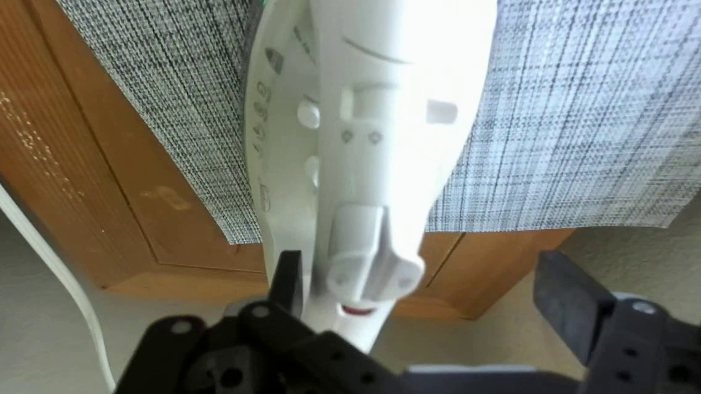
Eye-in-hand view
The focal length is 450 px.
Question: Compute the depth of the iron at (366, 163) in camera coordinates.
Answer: Its depth is about 12.1cm.

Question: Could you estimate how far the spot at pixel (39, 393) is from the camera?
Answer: 61.0cm from the camera.

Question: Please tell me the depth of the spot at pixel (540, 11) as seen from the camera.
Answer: I'd estimate 20.1cm.

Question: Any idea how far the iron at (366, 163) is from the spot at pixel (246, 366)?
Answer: Approximately 6.1cm.

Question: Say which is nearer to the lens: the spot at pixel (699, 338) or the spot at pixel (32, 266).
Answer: Should be the spot at pixel (699, 338).

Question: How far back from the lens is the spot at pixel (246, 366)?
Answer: It's about 11.4cm away.

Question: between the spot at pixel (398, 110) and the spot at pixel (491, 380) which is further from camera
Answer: The spot at pixel (398, 110), it's more distant.

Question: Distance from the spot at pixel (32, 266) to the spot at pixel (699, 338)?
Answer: Close to 82.5cm.

